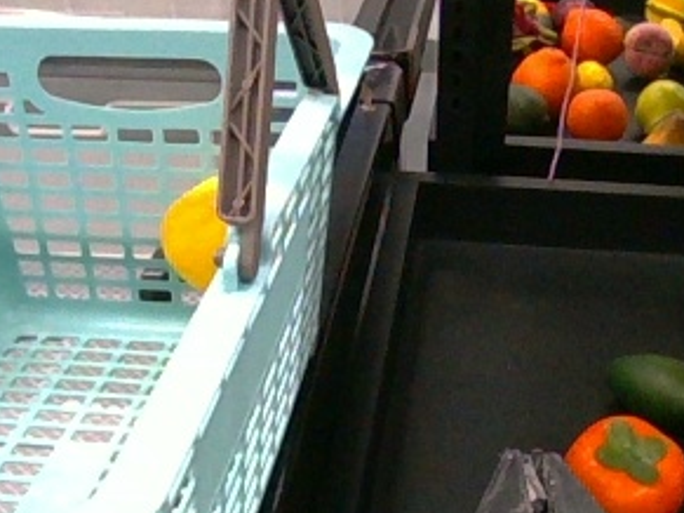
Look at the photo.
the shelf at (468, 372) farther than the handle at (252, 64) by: 0.50 m.
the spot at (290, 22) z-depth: 0.36 m.
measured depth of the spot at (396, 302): 0.77 m.
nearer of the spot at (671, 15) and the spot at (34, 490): The spot at (34, 490).
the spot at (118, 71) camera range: 0.54 m.
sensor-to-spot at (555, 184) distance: 0.95 m.
